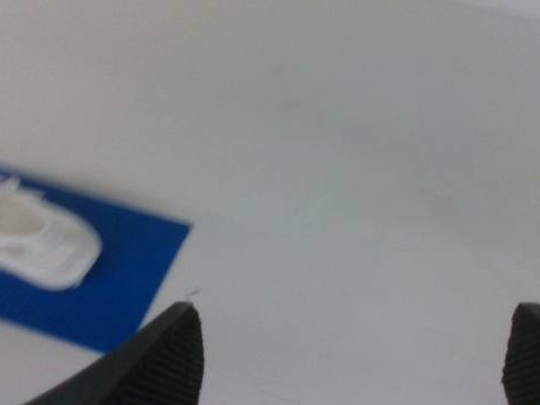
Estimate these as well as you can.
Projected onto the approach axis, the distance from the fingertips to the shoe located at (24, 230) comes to 210 millimetres.
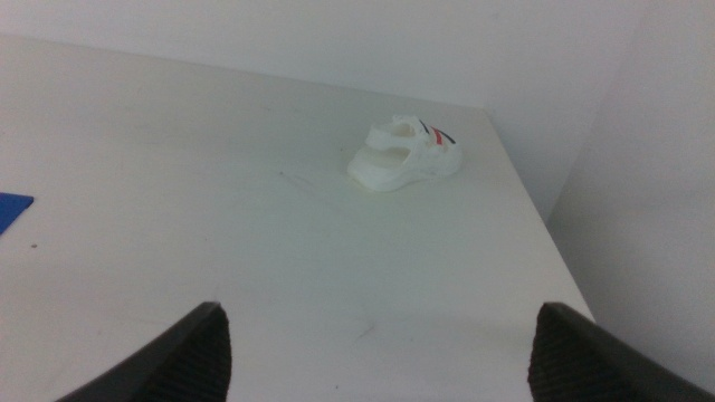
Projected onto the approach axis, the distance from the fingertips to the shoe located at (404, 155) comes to 364 millimetres.
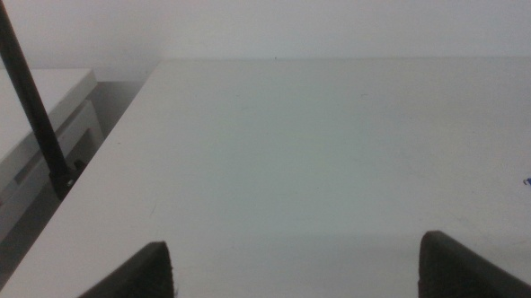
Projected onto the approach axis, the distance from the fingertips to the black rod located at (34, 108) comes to 295 millimetres.
